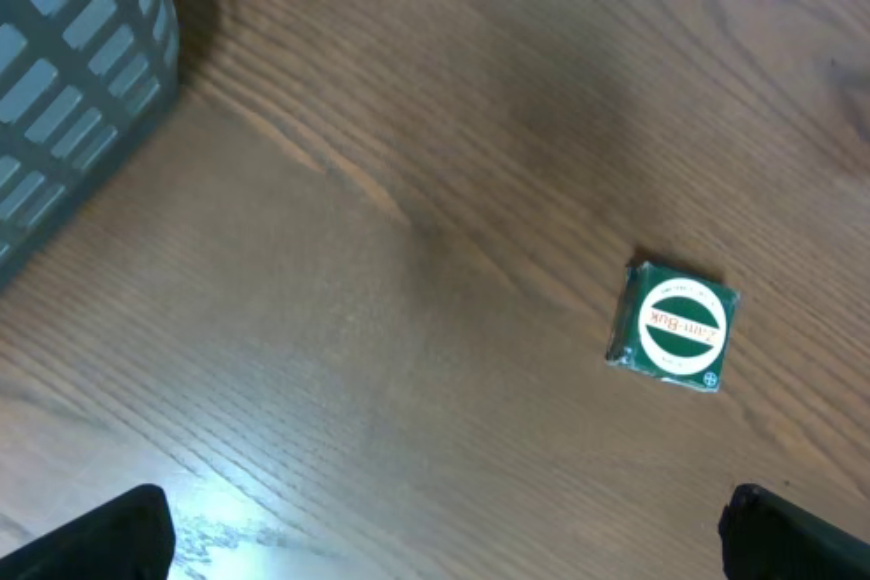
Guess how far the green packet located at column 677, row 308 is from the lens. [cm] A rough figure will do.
Looks like 33 centimeters.
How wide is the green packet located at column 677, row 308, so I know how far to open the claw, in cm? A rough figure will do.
Around 6 centimeters across.
